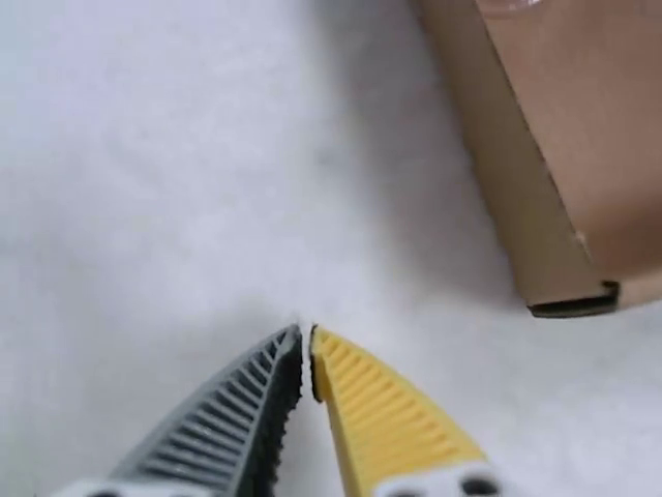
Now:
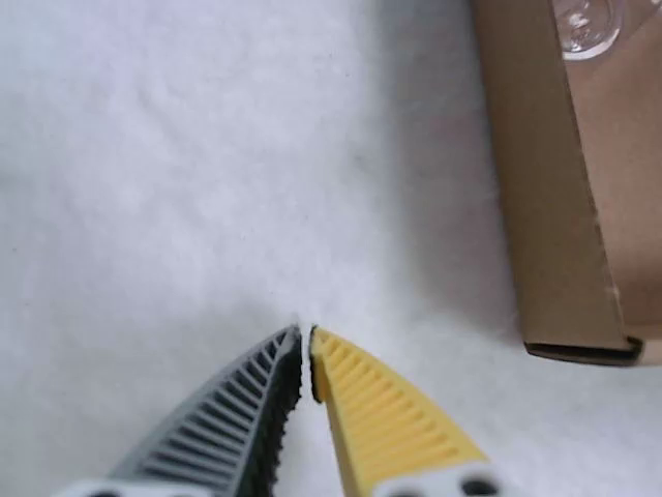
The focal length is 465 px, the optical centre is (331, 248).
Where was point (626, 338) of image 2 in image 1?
[602, 283]
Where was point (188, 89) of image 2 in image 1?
[154, 127]
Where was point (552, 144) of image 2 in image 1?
[498, 103]
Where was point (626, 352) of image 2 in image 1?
[606, 298]
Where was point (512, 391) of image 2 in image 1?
[524, 359]
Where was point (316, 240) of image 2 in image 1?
[300, 246]
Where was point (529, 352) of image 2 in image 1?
[534, 315]
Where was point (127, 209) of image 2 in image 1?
[118, 252]
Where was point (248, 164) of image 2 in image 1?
[223, 186]
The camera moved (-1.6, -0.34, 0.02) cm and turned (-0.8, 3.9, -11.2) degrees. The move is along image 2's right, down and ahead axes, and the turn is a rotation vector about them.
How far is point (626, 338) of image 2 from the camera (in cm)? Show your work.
Match in image 1: (602, 283)
Lens distortion: small
Without the rotation = (602, 283) rotated by (0.8, -3.9, 11.2) degrees = (550, 322)
Shift in x = 550 - 626 = -76 px
Pixels from centre = 550 - 331 = 219 px
Depth = (focal length * move right - pixels from centre * move ahead) / shift = (465 * (-1.6) - 219 * 0.02) / (-76) = (-744 - 4.38) / (-76) = -748.38 / (-76) = 9.8 cm
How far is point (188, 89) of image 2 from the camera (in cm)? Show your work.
Match in image 1: (154, 127)
Lens distortion: small
Without the rotation = (154, 127) rotated by (0.8, -3.9, 11.2) degrees = (145, 80)
Shift in x = 145 - 188 = -43 px
Pixels from centre = 145 - 331 = -186 px
Depth = (focal length * move right - pixels from centre * move ahead) / shift = (465 * (-1.6) - (-186) * 0.02) / (-43) = (-744 - (-3.72)) / (-43) = -740.28 / (-43) = 17.2 cm
